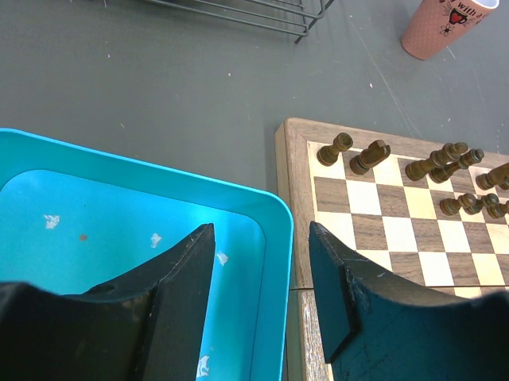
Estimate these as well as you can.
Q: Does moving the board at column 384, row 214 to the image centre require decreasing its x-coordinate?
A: yes
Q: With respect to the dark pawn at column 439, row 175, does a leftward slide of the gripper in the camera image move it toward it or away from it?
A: away from it
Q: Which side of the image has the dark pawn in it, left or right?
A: right
